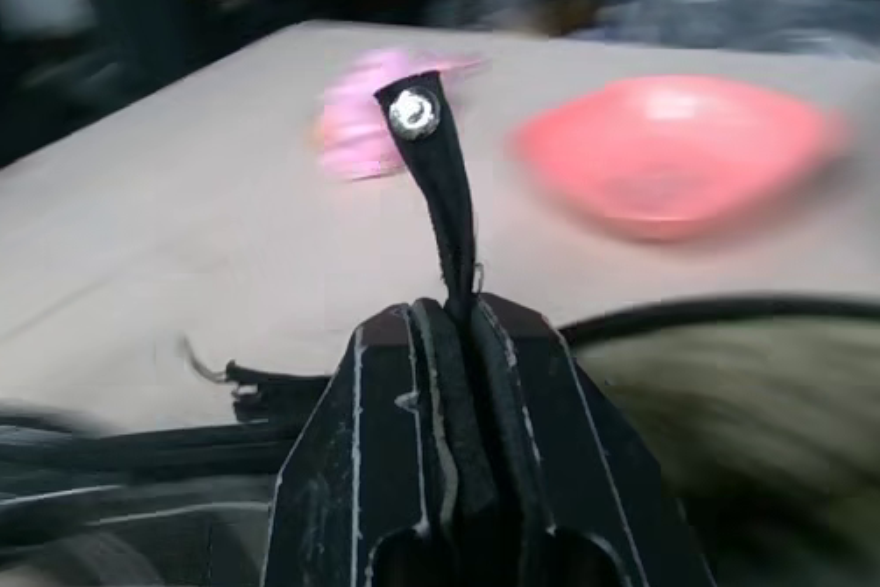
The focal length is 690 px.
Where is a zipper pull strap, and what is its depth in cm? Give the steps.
Position in the image: (435, 186)
Endpoints: (405, 77), (473, 280)
Size in the image = √((473 - 405)² + (280 - 77)²) = 214 px
Physical size ≈ 2.8 cm
Depth = focal length × physical size / size in the image = 690 × 2.8 / 214 = 9.0 cm
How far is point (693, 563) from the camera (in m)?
0.055
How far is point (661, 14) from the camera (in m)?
0.840
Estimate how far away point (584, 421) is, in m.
0.066
